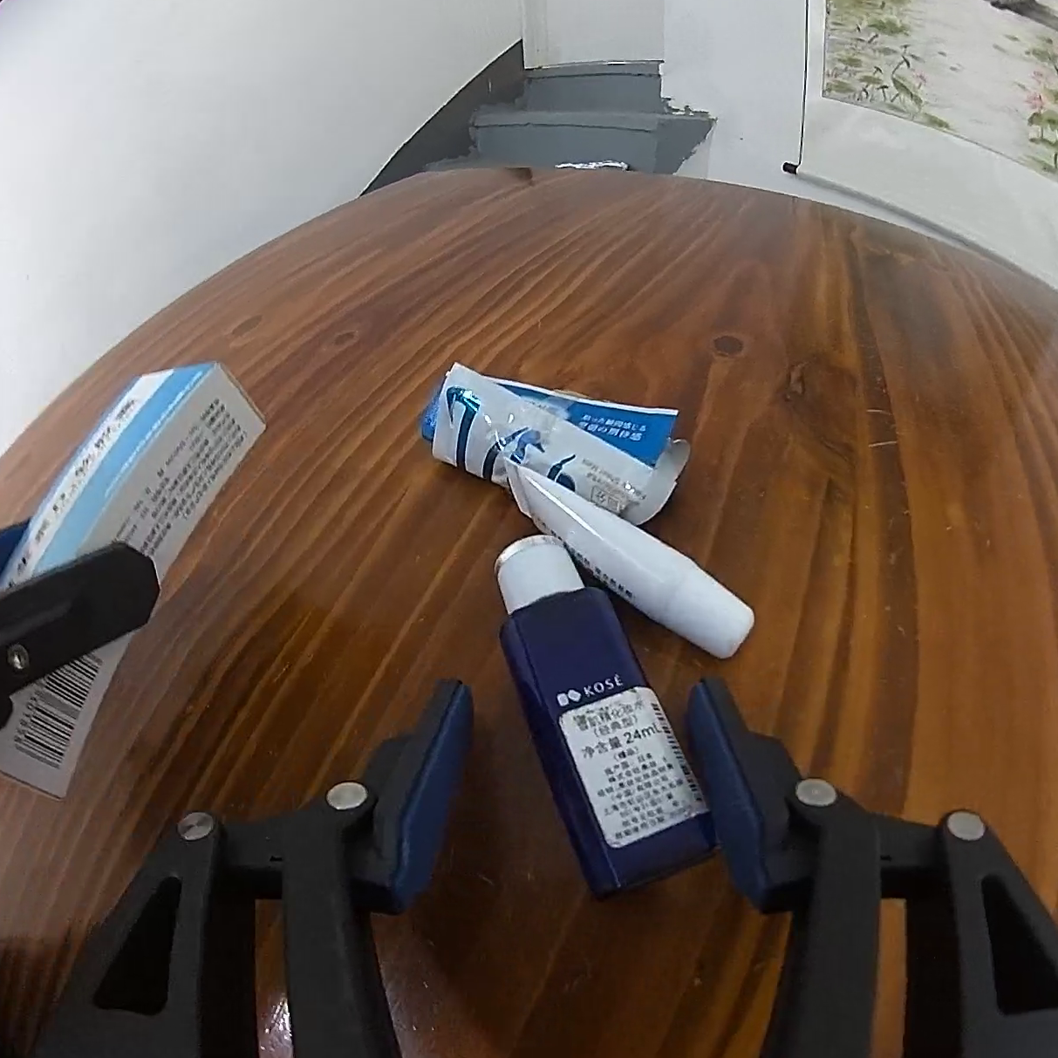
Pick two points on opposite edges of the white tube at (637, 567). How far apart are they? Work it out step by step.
Real size ≈ 7.9 cm
Opposite edges: (510, 482), (746, 639)
Apparent size = √((746 - 510)² + (639 - 482)²) = 283 px
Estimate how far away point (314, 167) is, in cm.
115.7
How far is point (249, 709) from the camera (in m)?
0.13
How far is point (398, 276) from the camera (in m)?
0.33
